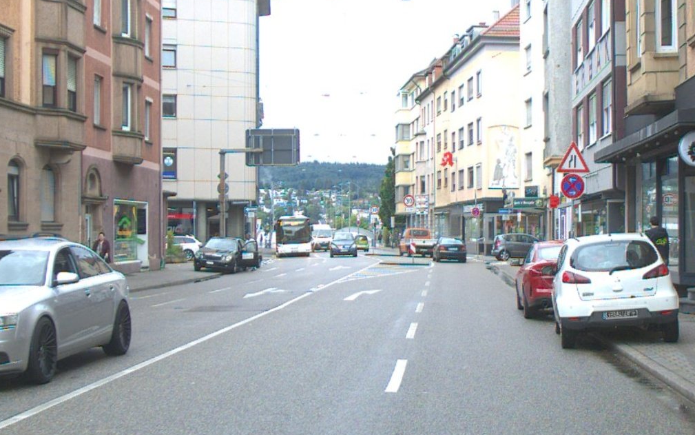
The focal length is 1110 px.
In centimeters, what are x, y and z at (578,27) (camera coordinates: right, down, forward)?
(812, -635, 3889)

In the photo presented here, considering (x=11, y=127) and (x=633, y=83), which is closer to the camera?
(x=633, y=83)

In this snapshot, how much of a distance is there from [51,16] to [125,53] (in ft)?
25.1

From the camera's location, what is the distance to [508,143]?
76.9 m

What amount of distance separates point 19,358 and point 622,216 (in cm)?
2473

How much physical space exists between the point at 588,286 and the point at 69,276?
7.18 meters

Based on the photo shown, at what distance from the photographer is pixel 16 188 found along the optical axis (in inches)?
1266

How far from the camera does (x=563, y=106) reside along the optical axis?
43.9 m

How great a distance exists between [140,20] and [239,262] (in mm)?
11758

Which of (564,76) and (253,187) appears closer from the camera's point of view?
(564,76)

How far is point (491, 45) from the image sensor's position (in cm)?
7670

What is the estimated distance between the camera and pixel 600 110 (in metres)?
32.9

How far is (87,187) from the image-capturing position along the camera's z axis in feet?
122

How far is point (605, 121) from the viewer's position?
32.5 meters

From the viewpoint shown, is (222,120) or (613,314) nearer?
(613,314)

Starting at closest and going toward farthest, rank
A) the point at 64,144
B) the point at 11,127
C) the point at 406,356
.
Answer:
the point at 406,356 < the point at 11,127 < the point at 64,144

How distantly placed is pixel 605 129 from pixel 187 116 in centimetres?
4344

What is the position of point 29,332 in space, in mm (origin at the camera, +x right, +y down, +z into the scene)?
(-3172, 1095, 11144)

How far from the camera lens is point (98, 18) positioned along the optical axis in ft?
128

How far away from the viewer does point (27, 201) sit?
32232 mm

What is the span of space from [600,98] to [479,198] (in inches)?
1846

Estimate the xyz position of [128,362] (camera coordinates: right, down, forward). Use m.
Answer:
(-2.65, 1.68, 13.54)

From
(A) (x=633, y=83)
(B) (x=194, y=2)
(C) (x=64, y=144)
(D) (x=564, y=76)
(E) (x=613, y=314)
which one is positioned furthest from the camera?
(B) (x=194, y=2)
